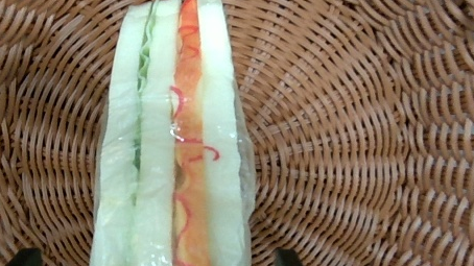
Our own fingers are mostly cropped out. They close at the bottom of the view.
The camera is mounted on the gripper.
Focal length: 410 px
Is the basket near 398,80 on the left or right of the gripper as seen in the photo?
right
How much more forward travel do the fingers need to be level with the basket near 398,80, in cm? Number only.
5.9
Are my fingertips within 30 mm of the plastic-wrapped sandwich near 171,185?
no
